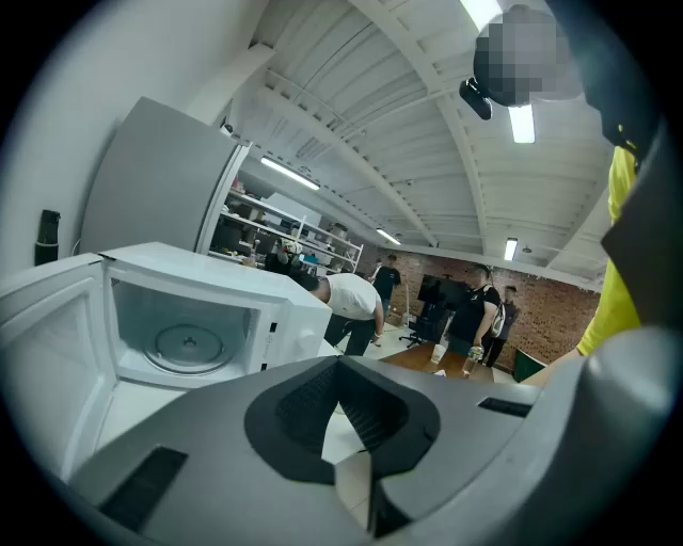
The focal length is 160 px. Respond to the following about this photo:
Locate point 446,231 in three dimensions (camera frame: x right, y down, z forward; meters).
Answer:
(2.798, -1.118, 3.811)

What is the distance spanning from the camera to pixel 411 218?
3.487 meters

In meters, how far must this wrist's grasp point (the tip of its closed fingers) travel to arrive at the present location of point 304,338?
0.235

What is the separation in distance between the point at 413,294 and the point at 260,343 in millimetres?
4939

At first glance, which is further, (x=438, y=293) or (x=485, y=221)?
(x=438, y=293)

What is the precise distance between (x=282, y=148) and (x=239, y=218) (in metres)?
1.579

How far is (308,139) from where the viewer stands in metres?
2.147

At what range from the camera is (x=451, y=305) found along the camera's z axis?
11.918ft

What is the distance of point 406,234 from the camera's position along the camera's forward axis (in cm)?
463.6

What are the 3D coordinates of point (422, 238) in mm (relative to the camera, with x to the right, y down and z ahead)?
(2394, -1058, 4484)

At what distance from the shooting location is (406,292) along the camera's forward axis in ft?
15.740

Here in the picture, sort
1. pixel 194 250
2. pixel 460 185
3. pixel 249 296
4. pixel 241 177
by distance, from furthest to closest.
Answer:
pixel 241 177
pixel 460 185
pixel 194 250
pixel 249 296

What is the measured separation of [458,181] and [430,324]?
319.7 cm

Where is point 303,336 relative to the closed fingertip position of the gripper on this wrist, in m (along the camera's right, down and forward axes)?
(-0.087, 0.077, 0.204)

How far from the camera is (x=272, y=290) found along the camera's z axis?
12.95 inches

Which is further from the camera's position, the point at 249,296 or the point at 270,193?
the point at 270,193

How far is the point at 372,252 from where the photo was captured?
5157 mm

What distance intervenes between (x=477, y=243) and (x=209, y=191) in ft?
17.071

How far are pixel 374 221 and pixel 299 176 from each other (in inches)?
106.83

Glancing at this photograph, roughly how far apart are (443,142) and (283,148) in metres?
2.729

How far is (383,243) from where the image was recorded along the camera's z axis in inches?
200.30

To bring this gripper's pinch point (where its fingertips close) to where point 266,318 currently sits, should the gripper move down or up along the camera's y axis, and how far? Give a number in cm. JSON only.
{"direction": "down", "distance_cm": 3.5}

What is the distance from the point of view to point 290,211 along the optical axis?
4174 millimetres

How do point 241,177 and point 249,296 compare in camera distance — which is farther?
point 241,177

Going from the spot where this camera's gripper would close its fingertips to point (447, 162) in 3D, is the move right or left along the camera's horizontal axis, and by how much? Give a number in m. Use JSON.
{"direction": "right", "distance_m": 1.440}

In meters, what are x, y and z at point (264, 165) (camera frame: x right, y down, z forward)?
(-1.747, -2.421, 3.010)

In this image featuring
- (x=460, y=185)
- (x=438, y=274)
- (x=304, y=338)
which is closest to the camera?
(x=304, y=338)
